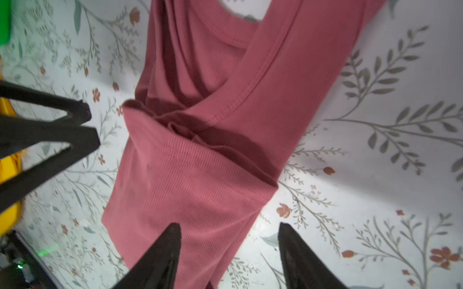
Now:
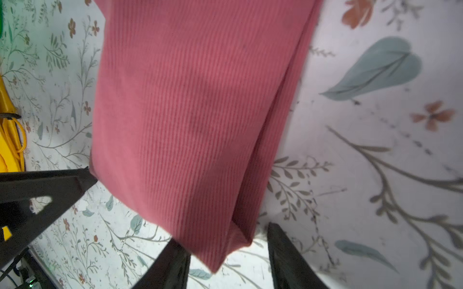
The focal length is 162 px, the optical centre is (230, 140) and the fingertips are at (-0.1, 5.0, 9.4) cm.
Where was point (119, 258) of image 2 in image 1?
[113, 269]
